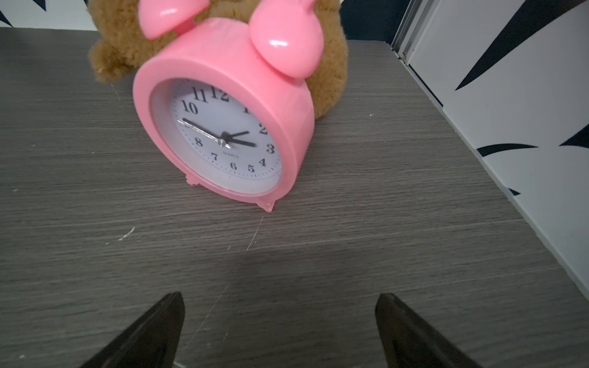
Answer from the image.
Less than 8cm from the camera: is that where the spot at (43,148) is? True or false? false
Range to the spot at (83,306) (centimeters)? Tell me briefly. Roughly 12.6cm.
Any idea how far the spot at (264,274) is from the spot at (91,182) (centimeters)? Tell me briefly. approx 16.1cm
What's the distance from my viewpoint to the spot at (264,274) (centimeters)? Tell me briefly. The spot at (264,274) sits about 14.3cm away.
